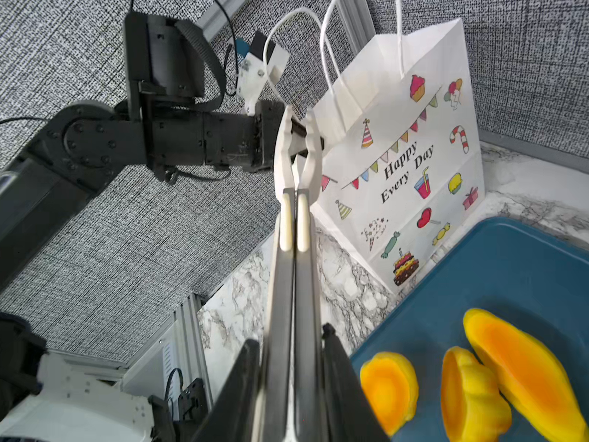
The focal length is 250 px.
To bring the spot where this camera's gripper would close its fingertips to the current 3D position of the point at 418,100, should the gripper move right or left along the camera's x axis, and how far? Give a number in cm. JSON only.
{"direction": "right", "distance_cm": 13.7}

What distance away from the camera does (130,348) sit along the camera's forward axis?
0.723 metres

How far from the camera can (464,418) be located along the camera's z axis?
0.861 ft

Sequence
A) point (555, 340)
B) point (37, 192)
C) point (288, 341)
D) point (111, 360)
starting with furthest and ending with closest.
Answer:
point (111, 360), point (555, 340), point (37, 192), point (288, 341)

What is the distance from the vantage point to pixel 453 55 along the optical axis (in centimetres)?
26.6

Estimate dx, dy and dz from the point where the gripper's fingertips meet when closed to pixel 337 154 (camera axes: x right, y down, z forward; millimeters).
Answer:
(45, -111, 155)

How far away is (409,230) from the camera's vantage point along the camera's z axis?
0.356 meters

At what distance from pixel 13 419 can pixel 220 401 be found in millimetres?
367

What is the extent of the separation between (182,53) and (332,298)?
0.418 meters

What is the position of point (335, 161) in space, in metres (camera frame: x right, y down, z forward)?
(0.042, -0.057, 0.254)

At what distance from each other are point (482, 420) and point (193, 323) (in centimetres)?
61.3

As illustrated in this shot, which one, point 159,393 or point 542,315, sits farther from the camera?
point 159,393

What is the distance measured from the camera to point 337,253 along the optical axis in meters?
0.518

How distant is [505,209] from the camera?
1.278ft

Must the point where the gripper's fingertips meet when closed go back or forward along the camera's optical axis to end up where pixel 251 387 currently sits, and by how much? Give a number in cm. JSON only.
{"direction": "back", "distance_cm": 2.2}

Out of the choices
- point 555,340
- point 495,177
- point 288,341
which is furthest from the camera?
point 495,177

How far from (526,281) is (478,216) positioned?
0.363 feet

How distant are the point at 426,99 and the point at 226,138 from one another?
222 millimetres

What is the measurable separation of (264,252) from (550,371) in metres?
0.511

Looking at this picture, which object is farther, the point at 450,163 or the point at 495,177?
the point at 495,177

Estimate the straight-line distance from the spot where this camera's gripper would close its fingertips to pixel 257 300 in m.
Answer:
0.504

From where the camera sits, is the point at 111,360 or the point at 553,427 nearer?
the point at 553,427

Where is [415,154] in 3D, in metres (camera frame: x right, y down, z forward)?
(0.146, -0.075, 0.302)

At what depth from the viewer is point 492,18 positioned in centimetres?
35.7

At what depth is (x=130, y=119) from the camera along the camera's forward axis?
214mm

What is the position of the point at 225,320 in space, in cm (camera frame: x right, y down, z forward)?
(-17.1, 22.4, 60.4)

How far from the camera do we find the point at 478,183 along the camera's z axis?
38.9 centimetres
